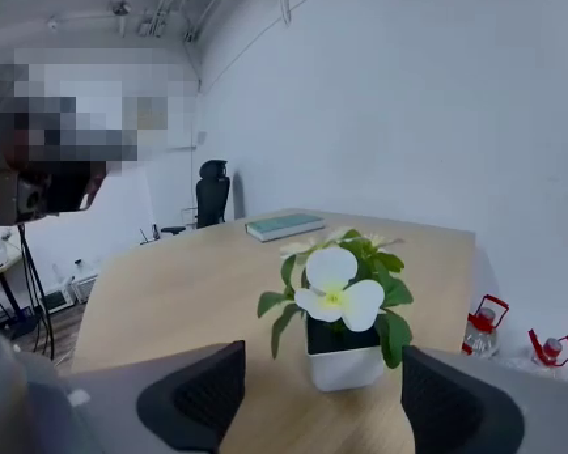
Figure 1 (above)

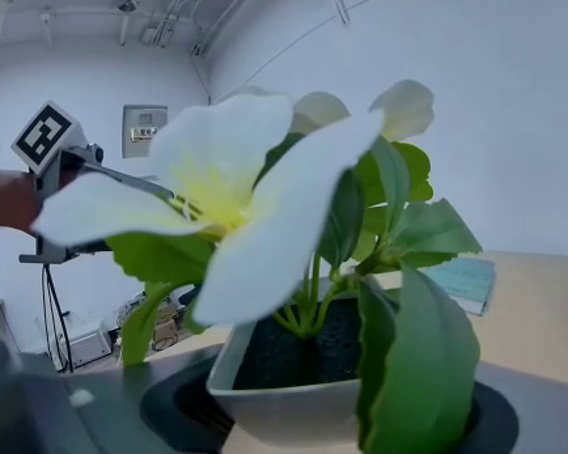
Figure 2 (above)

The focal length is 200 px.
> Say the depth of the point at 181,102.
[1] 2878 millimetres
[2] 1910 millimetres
[2] 1910 millimetres
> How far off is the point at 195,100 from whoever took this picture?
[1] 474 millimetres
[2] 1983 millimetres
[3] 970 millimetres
[2] 1983 millimetres
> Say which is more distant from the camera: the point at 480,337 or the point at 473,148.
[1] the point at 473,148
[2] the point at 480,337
[1] the point at 473,148
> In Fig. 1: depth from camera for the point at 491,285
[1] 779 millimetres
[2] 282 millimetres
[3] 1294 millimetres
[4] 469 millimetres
[4] 469 millimetres
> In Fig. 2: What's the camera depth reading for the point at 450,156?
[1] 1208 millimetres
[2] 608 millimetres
[2] 608 millimetres
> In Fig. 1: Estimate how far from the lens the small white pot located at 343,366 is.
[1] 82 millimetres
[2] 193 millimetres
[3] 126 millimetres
[3] 126 millimetres
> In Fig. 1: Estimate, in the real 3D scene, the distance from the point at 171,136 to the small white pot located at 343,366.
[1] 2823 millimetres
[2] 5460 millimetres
[1] 2823 millimetres
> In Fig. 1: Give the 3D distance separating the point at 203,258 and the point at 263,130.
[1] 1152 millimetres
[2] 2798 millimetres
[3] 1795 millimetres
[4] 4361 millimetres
[1] 1152 millimetres
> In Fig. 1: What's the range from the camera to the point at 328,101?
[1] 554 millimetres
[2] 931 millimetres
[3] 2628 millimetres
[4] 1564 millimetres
[2] 931 millimetres
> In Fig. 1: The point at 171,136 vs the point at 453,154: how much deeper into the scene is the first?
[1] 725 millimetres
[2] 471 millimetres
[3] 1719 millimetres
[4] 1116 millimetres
[3] 1719 millimetres
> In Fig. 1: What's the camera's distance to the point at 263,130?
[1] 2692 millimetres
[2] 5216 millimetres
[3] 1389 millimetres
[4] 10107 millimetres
[3] 1389 millimetres
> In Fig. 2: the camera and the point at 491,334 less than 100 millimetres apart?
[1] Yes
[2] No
[2] No
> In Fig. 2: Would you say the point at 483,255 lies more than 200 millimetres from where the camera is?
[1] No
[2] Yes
[2] Yes
